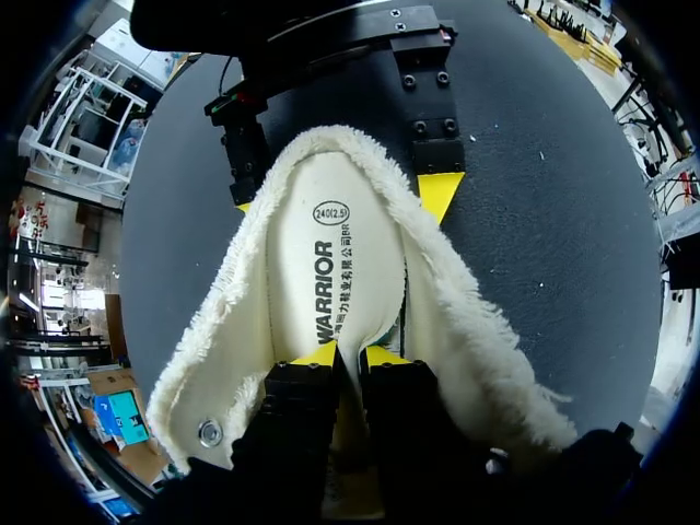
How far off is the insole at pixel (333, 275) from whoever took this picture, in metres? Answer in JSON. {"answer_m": 0.102}
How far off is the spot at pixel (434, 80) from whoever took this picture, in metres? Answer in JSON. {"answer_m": 0.069}
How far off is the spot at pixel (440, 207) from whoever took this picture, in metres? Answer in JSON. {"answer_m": 0.091}
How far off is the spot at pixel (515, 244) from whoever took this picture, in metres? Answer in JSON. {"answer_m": 0.102}
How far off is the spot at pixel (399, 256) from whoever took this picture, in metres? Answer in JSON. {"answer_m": 0.097}
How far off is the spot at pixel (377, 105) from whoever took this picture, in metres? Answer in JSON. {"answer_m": 0.132}
